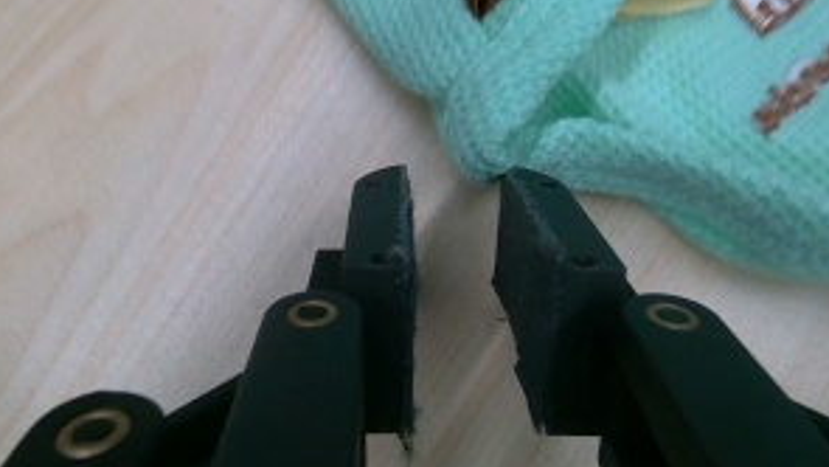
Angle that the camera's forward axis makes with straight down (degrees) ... 8
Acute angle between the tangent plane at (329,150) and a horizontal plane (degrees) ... 0
